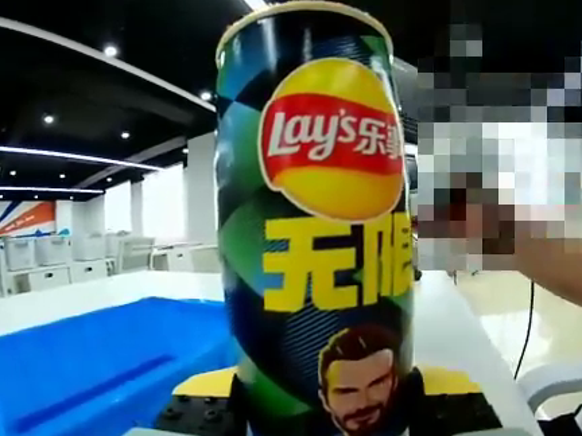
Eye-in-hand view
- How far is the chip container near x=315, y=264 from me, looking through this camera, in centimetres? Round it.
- Depth: 6 centimetres.
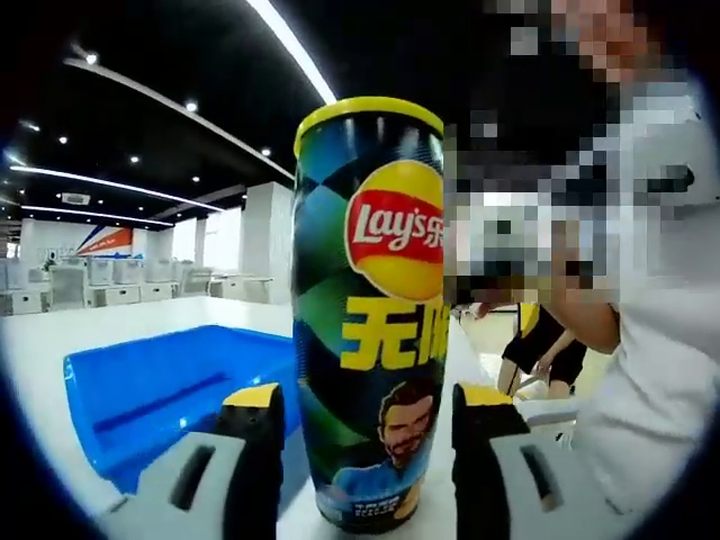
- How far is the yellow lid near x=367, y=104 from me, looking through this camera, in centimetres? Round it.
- Depth: 6 centimetres.
